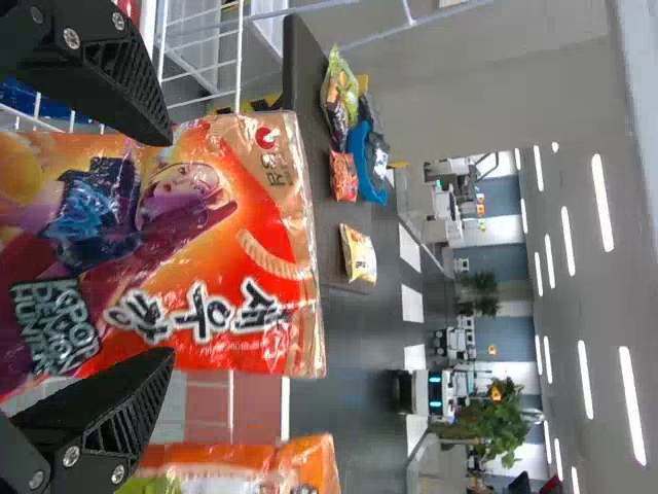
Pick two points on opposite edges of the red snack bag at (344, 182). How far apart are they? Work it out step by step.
Real span ≈ 15.1 cm
Edges: (343, 154), (345, 200)
Apparent span = sqrt((345 - 343)^2 + (200 - 154)^2) = 46 px
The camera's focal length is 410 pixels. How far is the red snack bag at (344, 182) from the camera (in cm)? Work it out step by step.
Distance = focal length * real span / apparent span = 410 * 15.1 / 46 = 134.6 cm
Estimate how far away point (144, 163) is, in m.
0.211
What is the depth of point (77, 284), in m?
0.191
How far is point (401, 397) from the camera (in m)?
4.645
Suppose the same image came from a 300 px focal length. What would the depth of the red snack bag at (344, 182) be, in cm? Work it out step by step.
Distance = focal length * real span / apparent span = 300 * 15.1 / 46 = 98.5 cm
